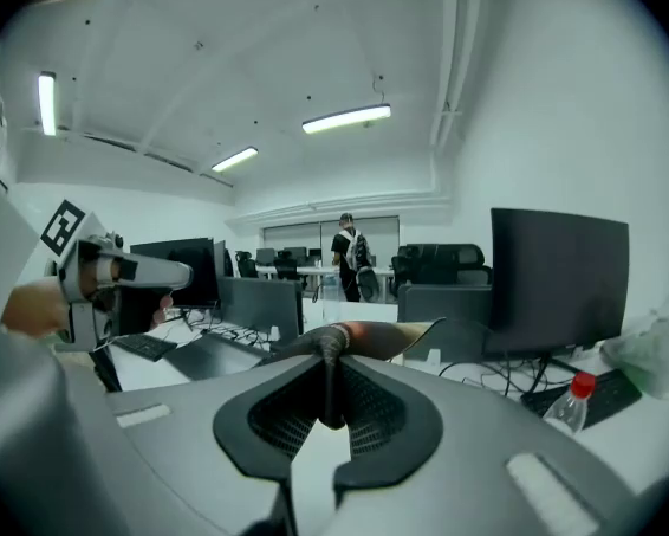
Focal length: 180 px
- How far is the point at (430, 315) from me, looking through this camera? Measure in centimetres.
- The camera is 48.8 centimetres from the point at (430, 315).
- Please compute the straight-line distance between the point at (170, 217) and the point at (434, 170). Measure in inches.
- Close to 204.1 inches.
